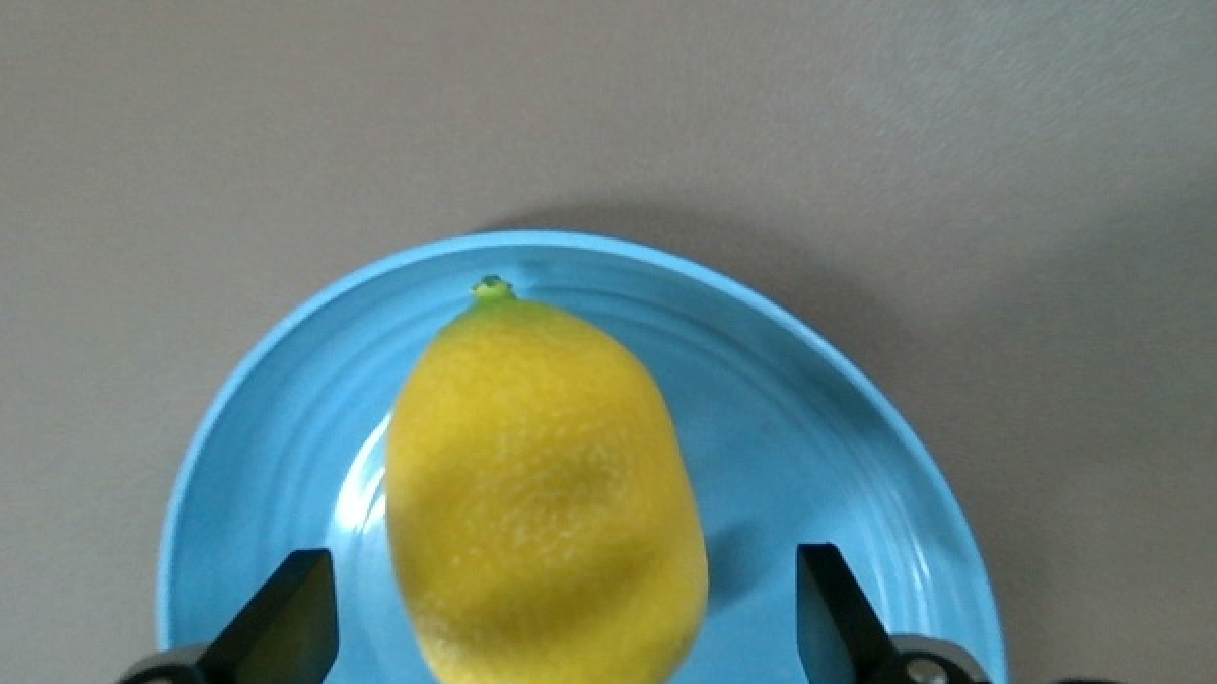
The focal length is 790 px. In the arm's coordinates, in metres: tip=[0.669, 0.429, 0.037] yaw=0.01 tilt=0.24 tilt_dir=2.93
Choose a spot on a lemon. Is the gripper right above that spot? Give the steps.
Lemon: at (546, 514)
Where the gripper would land: (567, 557)
Error right in the image ≈ 0.006 m (measured in the arm's xy plane; from this camera angle, the point appears left of the landing spot)
Error up in the image ≈ 0.022 m
Image right, in the arm's axes = (cos(yaw), sin(yaw)) = (cos(0.01), sin(0.01)) = (1.000, 0.010)
Image up, in the arm's axes = (-sin(yaw), cos(yaw)) = (-0.010, 1.000)
Move = error right * image right + error up * image up = 0.006 * (1.000, 0.010) + 0.022 * (-0.010, 1.000) = (0.006, 0.022) m
Goal = tip + move = (0.669, 0.429) + (0.006, 0.022) = (0.675, 0.451) m
Length of the move = sqrt(0.006^2 + 0.022^2) = 0.023 m
Lined up (within 0.02 m)? 0.023 >= 0.02, so no
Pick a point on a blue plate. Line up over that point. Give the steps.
Blue plate: at (252, 471)
Where the gripper would land: (567, 557)
Error right in the image ≈ -0.084 m
Error up in the image ≈ 0.010 m
Image right, in the arm's axes = (cos(yaw), sin(yaw)) = (cos(0.01), sin(0.01)) = (1.000, 0.010)
Image up, in the arm's axes = (-sin(yaw), cos(yaw)) = (-0.010, 1.000)
Move = error right * image right + error up * image up = -0.084 * (1.000, 0.010) + 0.010 * (-0.010, 1.000) = (-0.084, 0.009) m
Goal = tip + move = (0.669, 0.429) + (-0.084, 0.009) = (0.585, 0.438) m
Length of the move = sqrt((-0.084)^2 + 0.009^2) = 0.084 m
Lined up before the move (within 0.02 m)? 0.084 >= 0.02, so no
